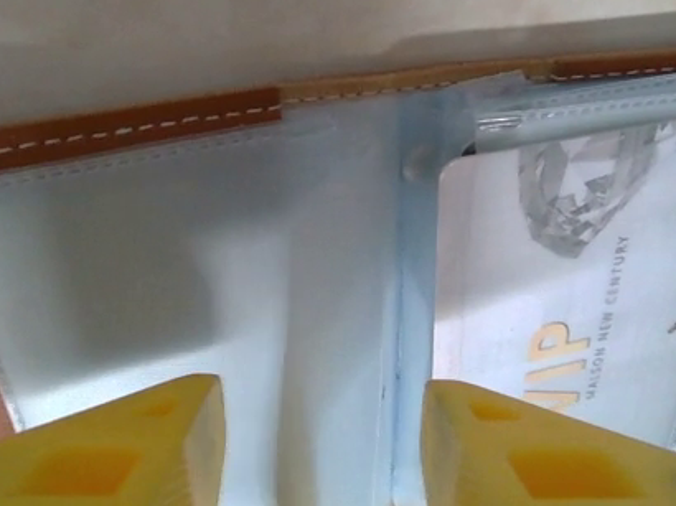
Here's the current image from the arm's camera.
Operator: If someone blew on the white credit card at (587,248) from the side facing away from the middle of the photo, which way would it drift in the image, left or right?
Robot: Left.
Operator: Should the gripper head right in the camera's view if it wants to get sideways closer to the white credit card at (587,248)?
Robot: Yes.
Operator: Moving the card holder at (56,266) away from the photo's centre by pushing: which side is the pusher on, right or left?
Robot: Right.
